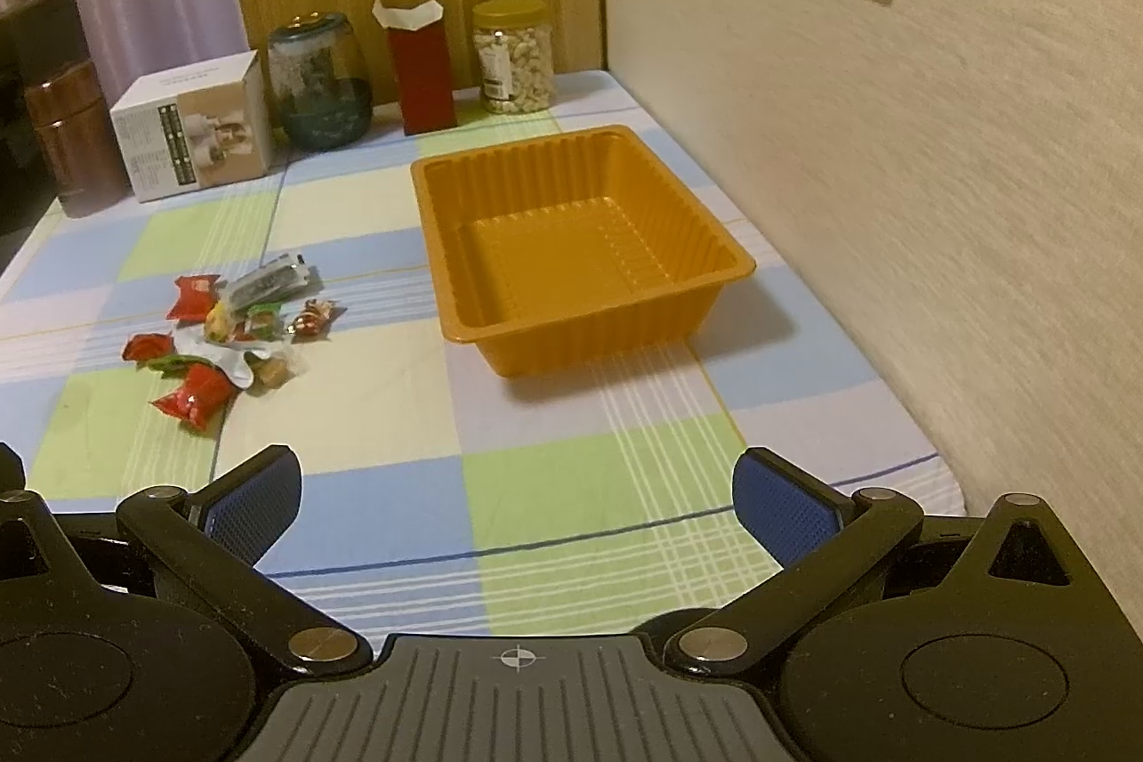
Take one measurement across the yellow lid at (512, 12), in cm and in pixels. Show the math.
Actual span: about 9.1 cm
Edges: (473, 17), (546, 9)
Span in the image = sqrt((546 - 473)^2 + (17 - 9)^2) = 73 px
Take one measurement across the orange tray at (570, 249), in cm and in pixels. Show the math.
Actual span: about 21.3 cm
Edges: (432, 275), (717, 221)
Span in the image = sqrt((717 - 432)^2 + (275 - 221)^2) = 290 px
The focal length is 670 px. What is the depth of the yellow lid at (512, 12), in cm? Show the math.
Depth = focal length * actual span / span in the image = 670 * 9.1 / 73 = 83.5 cm
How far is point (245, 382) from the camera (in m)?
0.462
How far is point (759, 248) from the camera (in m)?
0.557
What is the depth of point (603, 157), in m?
0.630
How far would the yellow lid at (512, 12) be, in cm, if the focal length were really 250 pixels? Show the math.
Depth = focal length * actual span / span in the image = 250 * 9.1 / 73 = 31.2 cm
